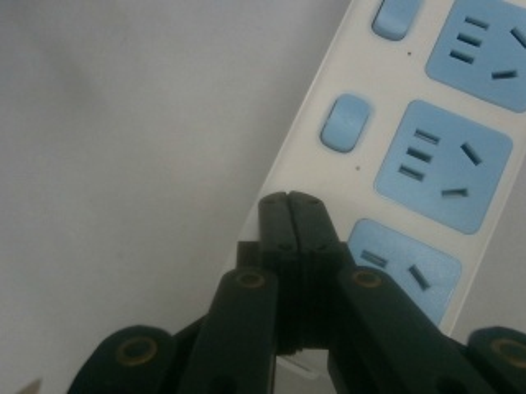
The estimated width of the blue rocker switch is 0.011 m.
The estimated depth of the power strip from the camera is 0.114 m.
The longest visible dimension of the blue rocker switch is 0.018 m.
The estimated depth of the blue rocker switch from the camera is 0.113 m.
